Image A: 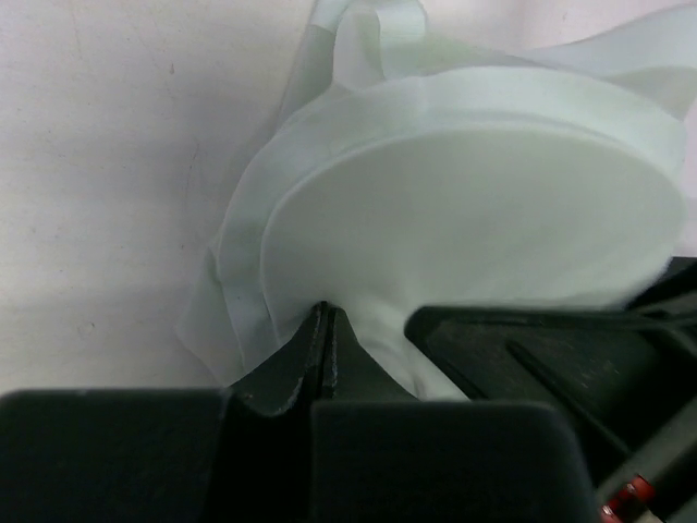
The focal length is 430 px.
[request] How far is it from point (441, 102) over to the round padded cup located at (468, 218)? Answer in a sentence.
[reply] The distance from point (441, 102) to the round padded cup located at (468, 218) is 3.5 cm.
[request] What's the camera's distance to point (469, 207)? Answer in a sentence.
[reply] Point (469, 207) lies at roughly 12.7 cm from the camera.
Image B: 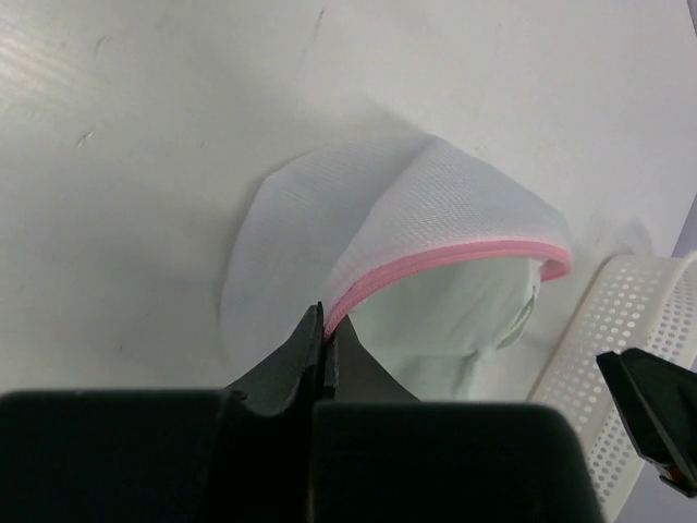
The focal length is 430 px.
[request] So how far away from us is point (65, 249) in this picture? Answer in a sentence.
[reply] As far as I can tell, point (65, 249) is 18.7 cm from the camera.
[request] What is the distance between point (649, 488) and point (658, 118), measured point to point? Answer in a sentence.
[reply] The Euclidean distance from point (649, 488) to point (658, 118) measures 56.6 cm.
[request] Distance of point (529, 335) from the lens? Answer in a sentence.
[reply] The picture puts point (529, 335) at a depth of 46.6 cm.
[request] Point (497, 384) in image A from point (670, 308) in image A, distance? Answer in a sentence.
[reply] Measured point to point, point (497, 384) in image A and point (670, 308) in image A are 6.1 cm apart.
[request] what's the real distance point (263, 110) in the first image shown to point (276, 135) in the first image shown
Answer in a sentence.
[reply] Point (276, 135) in the first image shown lies at a distance from point (263, 110) in the first image shown of about 1.0 cm.
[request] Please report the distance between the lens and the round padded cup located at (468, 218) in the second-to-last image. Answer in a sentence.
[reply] Looking through the camera, the round padded cup located at (468, 218) in the second-to-last image is about 12.9 cm away.
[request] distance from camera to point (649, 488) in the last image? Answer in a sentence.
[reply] The depth of point (649, 488) in the last image is 67.2 cm.
